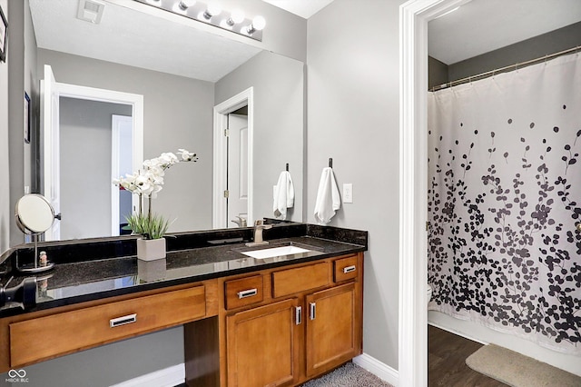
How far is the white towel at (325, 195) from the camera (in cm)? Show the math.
Endpoints: (331, 167), (320, 224)
True size ≈ 39.7 cm
Size in the image = √((331 − 320)² + (224 − 167)²) = 58 px
Focal length ≈ 330 px
Depth = focal length × true size ÷ size in the image = 330 × 39.7 ÷ 58 = 225.9 cm
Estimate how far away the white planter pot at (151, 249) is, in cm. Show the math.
Endpoints: (136, 249), (166, 249)
True size ≈ 14.8 cm
Size in the image = 166 − 136 = 30 px
Depth = focal length × true size ÷ size in the image = 330 × 14.8 ÷ 30 = 162.8 cm
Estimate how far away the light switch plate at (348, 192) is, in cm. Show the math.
Endpoints: (347, 183), (347, 203)
True size ≈ 13.4 cm
Size in the image = 203 − 183 = 20 px
Depth = focal length × true size ÷ size in the image = 330 × 13.4 ÷ 20 = 221.1 cm
